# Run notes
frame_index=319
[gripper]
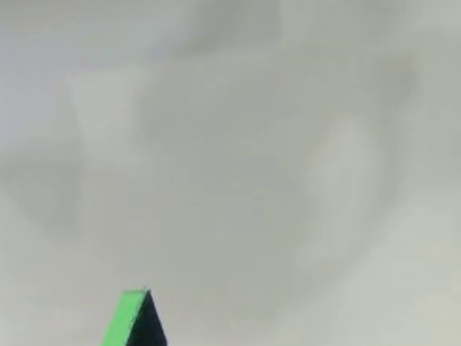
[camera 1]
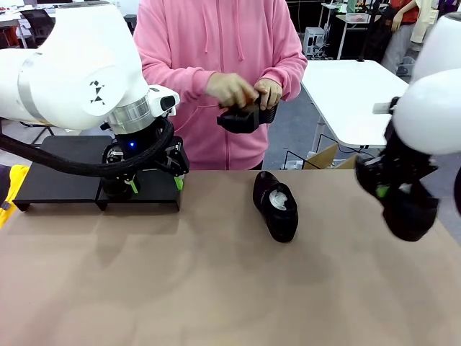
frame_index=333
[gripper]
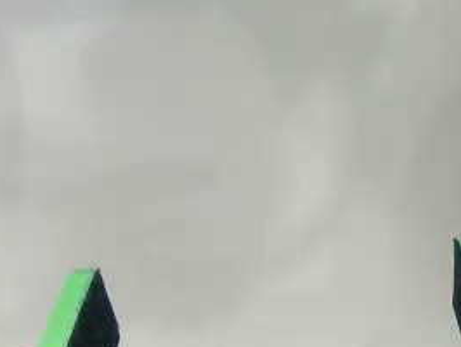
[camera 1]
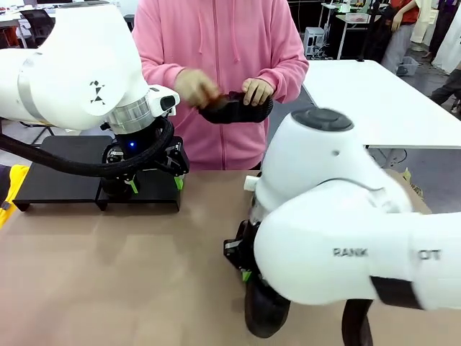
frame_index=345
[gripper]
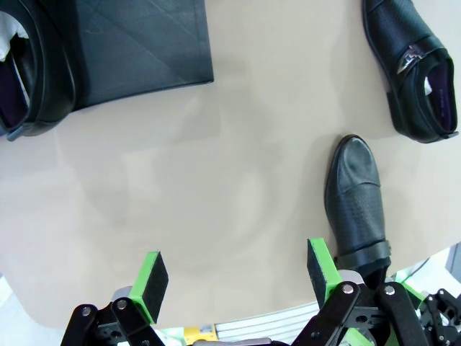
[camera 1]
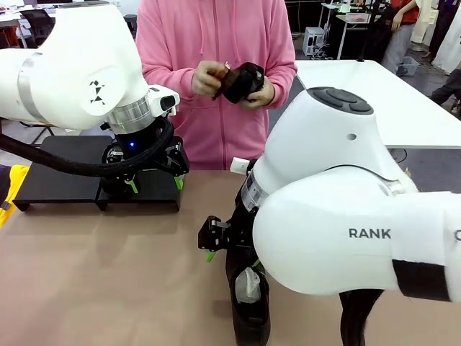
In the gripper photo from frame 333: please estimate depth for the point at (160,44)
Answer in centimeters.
32.3
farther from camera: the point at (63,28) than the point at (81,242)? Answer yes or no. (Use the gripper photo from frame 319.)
no
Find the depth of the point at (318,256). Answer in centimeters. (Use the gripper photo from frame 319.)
36.6
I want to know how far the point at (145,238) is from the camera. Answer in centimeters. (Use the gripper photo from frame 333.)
36.9
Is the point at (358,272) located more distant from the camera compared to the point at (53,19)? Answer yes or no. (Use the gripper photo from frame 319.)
yes
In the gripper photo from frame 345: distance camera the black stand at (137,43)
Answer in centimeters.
21.7
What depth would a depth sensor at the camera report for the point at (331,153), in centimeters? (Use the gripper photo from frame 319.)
34.0
